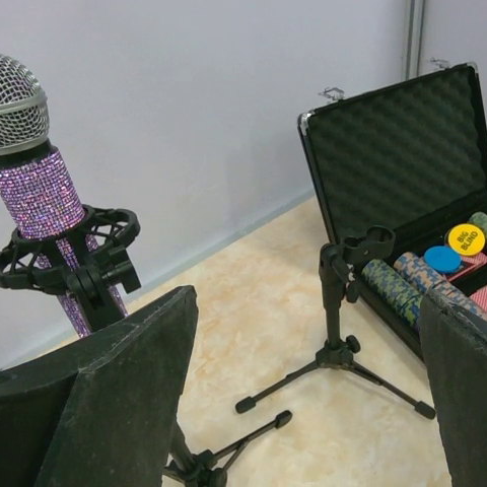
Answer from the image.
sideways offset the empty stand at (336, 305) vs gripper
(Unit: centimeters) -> Right by 3.3 centimeters.
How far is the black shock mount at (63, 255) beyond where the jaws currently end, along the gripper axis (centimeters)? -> ~9.2 centimeters.
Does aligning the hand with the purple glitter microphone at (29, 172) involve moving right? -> No.
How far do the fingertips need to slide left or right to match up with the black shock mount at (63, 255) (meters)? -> Left by 0.153 meters.
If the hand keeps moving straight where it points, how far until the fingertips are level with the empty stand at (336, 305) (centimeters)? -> ~15.3 centimeters.
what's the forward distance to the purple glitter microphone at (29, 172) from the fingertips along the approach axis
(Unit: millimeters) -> ~116 millimeters.
